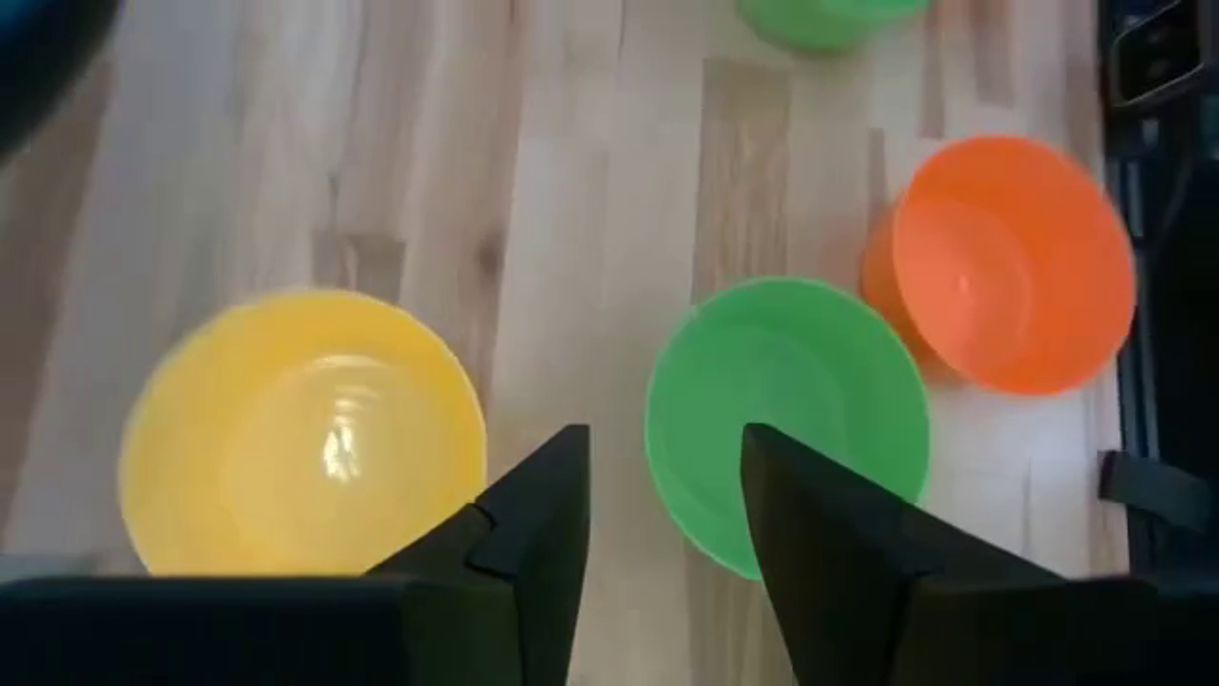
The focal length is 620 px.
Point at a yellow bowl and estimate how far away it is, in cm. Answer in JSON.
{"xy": [307, 435], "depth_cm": 25.2}
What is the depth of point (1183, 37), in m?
0.307
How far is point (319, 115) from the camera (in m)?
0.276
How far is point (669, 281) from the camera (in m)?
0.291
